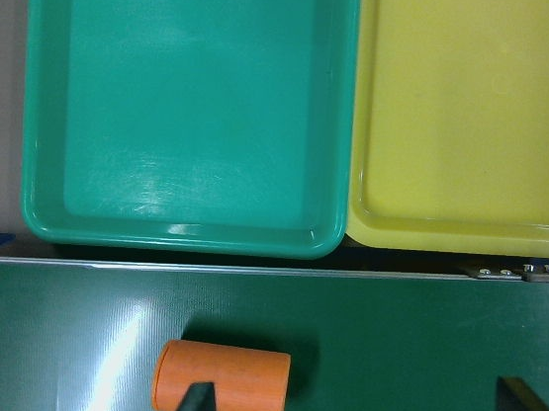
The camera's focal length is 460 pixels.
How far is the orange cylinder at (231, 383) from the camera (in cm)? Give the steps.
Physical size ~ 8.1 cm
Endpoints: (154, 373), (285, 391)
Apparent size = sqrt((285 - 154)**2 + (391 - 373)**2) = 132 px
Distance = focal length * physical size / apparent size = 460 * 8.1 / 132 = 28.2 cm
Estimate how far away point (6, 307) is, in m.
0.31
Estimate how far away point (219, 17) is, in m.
0.37
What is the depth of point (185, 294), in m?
0.32
